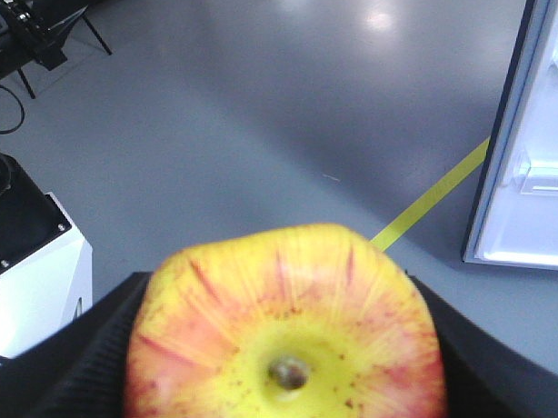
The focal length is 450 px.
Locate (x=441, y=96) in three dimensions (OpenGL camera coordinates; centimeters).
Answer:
(65.8, 45.7, -181.8)

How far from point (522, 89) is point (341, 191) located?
792mm

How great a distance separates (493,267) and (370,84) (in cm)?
99.1

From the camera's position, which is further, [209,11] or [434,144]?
[209,11]

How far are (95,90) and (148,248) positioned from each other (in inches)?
45.22

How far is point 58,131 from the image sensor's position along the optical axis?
6.695 ft

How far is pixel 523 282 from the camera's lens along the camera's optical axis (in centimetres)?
123.6

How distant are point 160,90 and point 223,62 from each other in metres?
0.349

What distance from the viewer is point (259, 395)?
84 millimetres

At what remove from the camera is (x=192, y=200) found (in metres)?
1.621

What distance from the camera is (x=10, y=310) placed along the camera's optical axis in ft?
1.574

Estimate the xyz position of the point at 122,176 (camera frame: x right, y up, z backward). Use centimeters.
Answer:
(-61.7, 12.8, -176.5)

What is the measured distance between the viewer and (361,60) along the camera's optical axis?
2.083m

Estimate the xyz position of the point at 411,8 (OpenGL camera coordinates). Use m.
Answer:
(0.698, 1.060, -2.353)

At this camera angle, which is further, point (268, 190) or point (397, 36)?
point (397, 36)

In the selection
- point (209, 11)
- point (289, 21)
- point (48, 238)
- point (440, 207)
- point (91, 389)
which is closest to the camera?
point (91, 389)

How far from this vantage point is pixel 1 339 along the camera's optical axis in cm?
46.6

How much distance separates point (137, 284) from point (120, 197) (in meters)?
1.683

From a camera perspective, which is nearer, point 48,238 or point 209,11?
point 48,238

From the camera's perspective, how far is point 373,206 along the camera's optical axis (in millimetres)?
1483

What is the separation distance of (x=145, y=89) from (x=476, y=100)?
1497 mm

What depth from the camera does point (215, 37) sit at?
244.5 centimetres

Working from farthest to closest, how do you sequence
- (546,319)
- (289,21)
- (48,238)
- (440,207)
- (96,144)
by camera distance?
(289,21), (96,144), (440,207), (546,319), (48,238)
